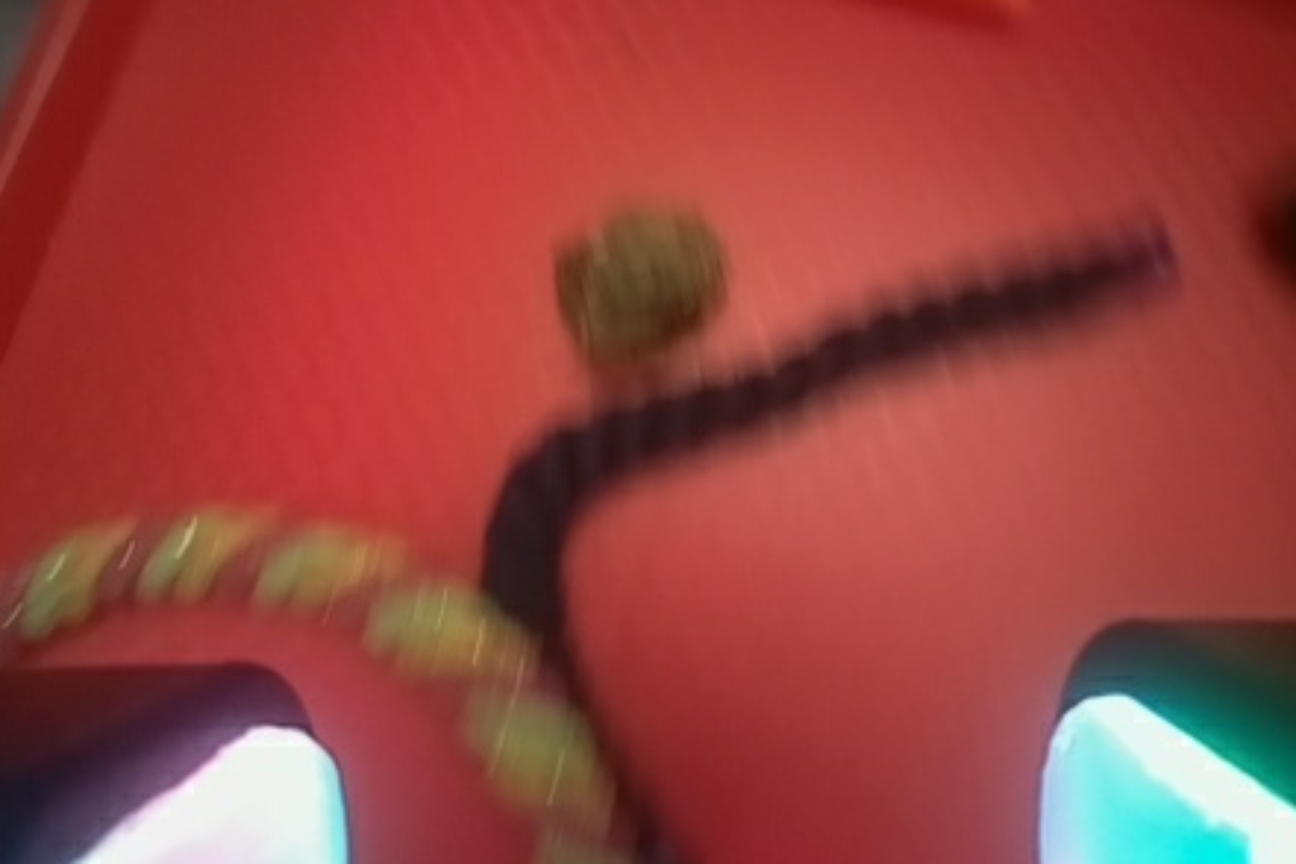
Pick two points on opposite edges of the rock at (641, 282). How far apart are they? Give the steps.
True size: about 3.3 cm
Endpoints: (602, 224), (680, 341)
Apparent size = sqrt((680 - 602)^2 + (341 - 224)^2) = 141 px
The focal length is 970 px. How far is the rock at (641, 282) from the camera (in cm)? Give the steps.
Depth = focal length * true size / apparent size = 970 * 3.3 / 141 = 22.7 cm
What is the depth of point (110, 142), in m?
0.25
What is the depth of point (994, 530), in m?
0.22
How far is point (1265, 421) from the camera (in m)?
0.22
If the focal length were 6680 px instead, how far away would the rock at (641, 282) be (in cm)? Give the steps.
Depth = focal length * true size / apparent size = 6680 * 3.3 / 141 = 156.3 cm
